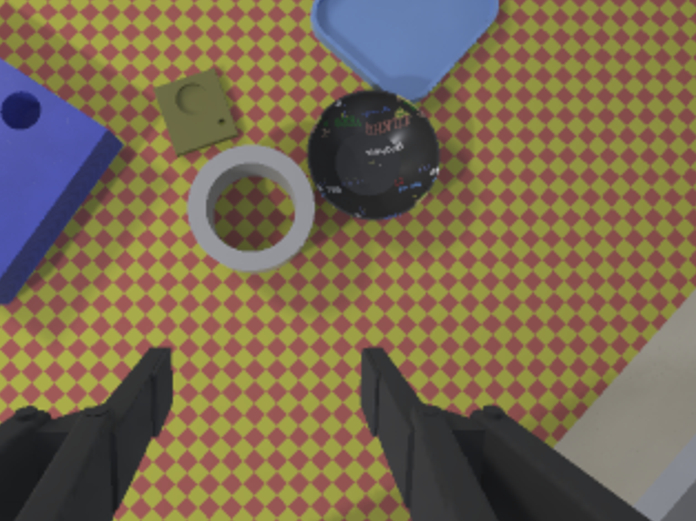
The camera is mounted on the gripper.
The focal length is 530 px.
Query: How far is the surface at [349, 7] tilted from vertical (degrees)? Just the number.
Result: 90
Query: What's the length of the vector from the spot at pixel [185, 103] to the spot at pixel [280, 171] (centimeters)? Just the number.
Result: 12.6
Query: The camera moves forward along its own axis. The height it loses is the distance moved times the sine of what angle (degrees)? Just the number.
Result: 82
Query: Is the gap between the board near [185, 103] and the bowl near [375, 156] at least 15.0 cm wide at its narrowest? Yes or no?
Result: no
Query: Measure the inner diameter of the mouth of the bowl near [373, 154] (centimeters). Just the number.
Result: 11.3
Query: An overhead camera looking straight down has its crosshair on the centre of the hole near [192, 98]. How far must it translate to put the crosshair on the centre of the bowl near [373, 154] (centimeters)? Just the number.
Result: 17.5
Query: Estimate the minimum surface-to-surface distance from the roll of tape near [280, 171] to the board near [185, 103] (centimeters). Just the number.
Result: 2.3
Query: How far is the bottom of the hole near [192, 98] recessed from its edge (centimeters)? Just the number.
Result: 0.5
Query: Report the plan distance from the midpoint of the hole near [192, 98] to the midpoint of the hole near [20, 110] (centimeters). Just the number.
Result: 14.1
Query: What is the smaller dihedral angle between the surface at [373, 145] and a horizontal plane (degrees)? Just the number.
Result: 1
